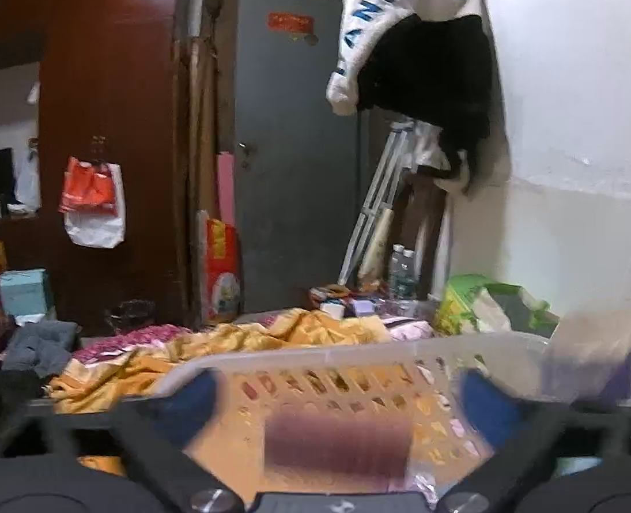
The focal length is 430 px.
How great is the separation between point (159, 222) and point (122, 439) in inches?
86.06

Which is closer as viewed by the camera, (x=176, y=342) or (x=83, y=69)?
(x=176, y=342)

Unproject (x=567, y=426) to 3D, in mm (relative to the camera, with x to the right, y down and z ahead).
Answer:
(56, 37, 78)

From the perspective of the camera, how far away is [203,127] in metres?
2.374

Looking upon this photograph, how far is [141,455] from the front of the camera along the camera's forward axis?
0.231 ft

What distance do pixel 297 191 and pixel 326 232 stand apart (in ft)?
1.017

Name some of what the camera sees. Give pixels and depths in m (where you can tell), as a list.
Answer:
- blurred dark-red wrapped box (337,453)
- white slatted plastic basket (454,358): 0.301 m

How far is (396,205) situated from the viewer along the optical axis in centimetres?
171.3

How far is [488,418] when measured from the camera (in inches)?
4.14

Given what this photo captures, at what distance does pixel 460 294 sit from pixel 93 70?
203.1cm

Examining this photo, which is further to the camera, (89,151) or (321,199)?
(321,199)

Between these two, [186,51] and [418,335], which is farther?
[186,51]

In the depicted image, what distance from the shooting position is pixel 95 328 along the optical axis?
2137 millimetres

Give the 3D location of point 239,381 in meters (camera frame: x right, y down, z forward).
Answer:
(-0.053, 0.086, 0.285)

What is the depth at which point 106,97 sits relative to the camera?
75.36 inches

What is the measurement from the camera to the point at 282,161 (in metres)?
2.489

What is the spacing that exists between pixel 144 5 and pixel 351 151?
149.6 centimetres

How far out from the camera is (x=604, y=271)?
2.527 feet
